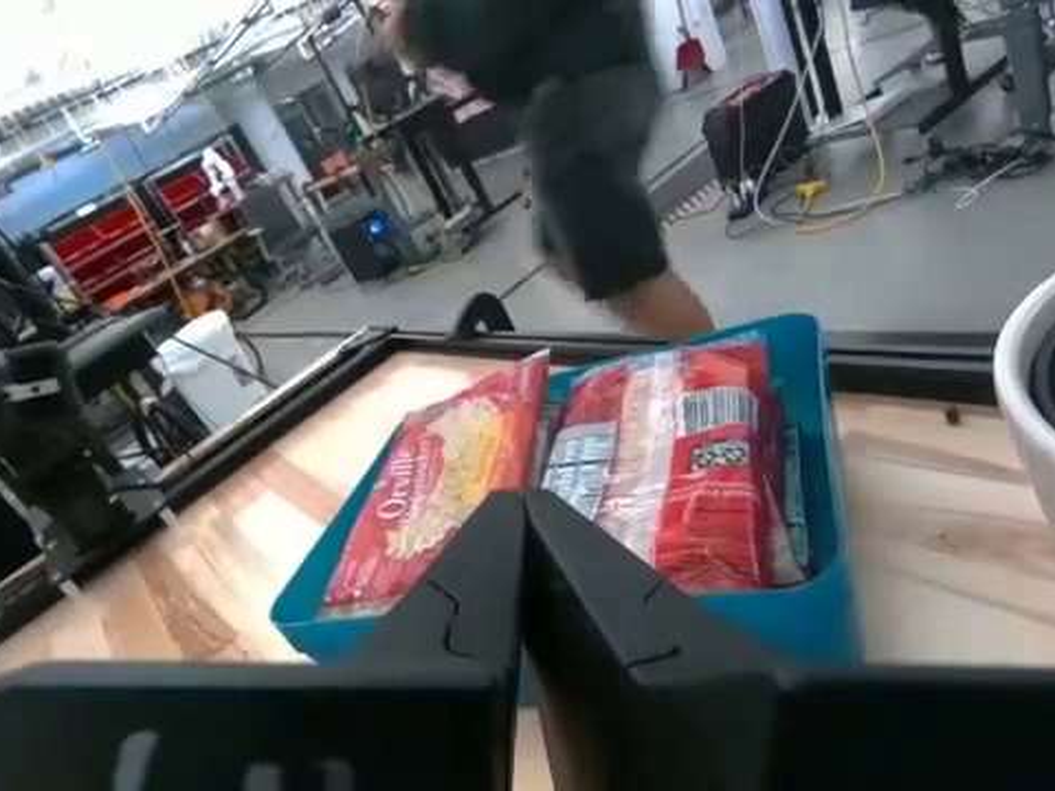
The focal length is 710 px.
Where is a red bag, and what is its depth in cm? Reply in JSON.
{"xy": [460, 453], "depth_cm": 37.1}
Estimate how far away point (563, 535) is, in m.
0.086
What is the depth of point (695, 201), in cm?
381.0
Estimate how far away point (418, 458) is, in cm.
38.8
